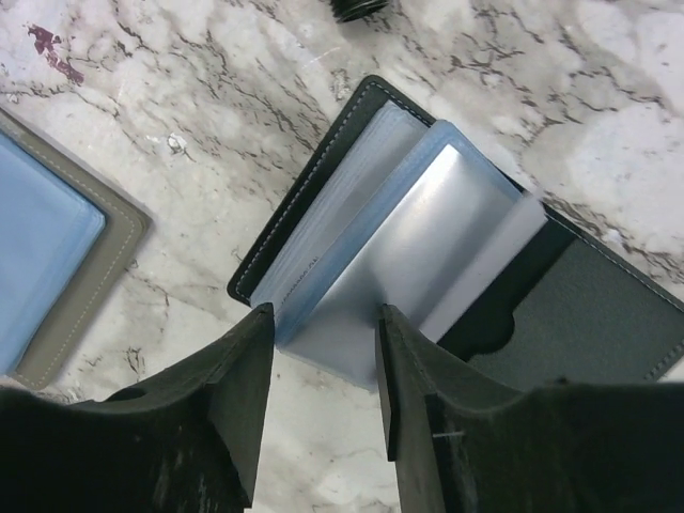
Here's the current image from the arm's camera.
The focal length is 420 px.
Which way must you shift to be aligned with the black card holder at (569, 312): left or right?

right

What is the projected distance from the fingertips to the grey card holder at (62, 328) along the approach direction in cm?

1.5

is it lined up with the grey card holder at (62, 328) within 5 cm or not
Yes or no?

No

